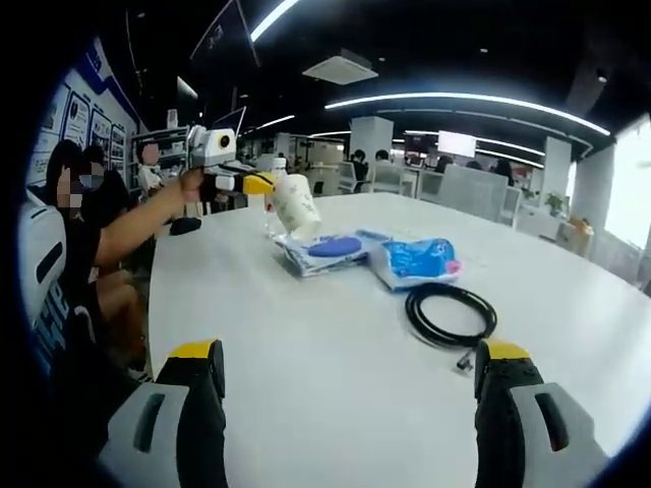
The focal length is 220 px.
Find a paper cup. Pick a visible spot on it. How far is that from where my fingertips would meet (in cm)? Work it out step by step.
Where the fingertips would meet: pixel (362, 336), depth ≈ 12.8 cm
Paper cup: pixel (297, 212), depth ≈ 31.5 cm
Ahead = object depth - fingertip depth = 31.5 - 12.8 = 18.7 cm
Right of the fingertips ≈ -8.2 cm
Down from the fingertips ≈ -10.8 cm
Distance = √(ahead² + right² + down²) = √(18.7² + (-8.2)² + (-10.8)²) = 23.1 cm
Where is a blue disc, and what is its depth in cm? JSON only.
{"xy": [342, 246], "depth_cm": 41.7}
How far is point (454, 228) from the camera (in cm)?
67.3
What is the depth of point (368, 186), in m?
3.217
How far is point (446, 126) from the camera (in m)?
4.491
